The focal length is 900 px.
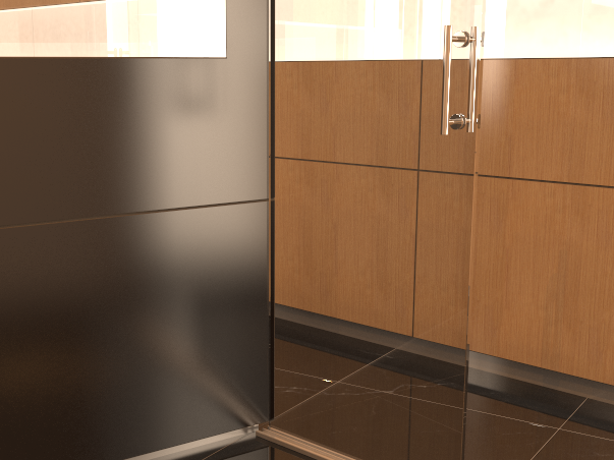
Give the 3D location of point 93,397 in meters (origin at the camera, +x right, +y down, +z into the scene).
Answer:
(-0.73, 0.57, 3.04)

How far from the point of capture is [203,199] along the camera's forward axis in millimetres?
3200

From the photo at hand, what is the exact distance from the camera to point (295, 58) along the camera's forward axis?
3.19 metres

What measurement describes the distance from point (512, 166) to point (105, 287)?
1.95 m

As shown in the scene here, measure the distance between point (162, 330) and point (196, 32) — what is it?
1.04 meters

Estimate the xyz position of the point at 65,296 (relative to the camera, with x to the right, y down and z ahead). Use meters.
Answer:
(-0.80, 0.22, 2.93)

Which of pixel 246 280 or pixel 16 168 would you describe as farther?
pixel 246 280

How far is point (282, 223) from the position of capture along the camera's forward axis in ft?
10.9

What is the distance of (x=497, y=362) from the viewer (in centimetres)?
428

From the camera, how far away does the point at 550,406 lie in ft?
12.8

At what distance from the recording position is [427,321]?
2.95 m

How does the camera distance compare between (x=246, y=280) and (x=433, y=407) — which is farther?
(x=246, y=280)

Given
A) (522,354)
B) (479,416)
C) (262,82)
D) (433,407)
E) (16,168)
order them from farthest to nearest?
(522,354) > (479,416) > (262,82) > (433,407) > (16,168)

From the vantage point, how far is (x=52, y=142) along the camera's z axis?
2.83 metres

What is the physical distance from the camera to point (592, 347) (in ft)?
12.8

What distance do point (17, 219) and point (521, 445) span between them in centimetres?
205

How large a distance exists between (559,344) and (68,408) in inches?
84.8

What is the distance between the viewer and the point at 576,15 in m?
3.77

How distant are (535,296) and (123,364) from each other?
190 cm

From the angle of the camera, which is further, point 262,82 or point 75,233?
point 262,82

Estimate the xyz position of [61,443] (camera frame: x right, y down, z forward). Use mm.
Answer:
(-831, 723, 2992)

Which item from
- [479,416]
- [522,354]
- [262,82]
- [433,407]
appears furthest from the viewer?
[522,354]

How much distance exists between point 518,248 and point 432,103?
1.43 m
